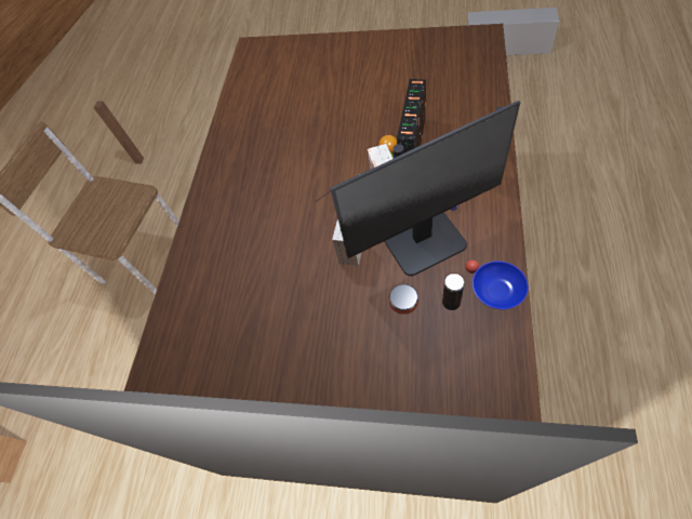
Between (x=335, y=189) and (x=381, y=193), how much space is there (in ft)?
0.466

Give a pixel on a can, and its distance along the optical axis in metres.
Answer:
(403, 298), 1.388 metres

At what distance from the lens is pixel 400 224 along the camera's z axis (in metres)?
1.349

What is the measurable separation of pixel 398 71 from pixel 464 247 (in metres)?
0.862

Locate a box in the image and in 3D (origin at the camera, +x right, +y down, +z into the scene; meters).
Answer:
(413, 116), at (0.218, -0.462, 1.542)

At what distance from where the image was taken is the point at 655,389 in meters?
2.077

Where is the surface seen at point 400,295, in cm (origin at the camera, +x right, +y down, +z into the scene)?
(15.9, 10.6, 139.4)

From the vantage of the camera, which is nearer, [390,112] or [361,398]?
[361,398]

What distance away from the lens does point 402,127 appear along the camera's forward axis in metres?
1.525

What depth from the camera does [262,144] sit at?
1.822m

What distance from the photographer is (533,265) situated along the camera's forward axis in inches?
96.26

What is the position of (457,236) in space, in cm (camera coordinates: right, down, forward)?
(35.1, -7.3, 149.9)

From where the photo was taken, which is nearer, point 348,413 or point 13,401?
point 348,413

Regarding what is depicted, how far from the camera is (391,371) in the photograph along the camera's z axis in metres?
1.322

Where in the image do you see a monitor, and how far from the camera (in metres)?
(424, 193), 1.279 metres

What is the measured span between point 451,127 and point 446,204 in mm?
499

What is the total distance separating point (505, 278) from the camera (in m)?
1.410

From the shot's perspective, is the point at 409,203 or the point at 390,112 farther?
the point at 390,112

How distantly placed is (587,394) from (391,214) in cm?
143.2

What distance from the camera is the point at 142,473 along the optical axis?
7.147ft

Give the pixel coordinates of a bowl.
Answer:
(500, 284)
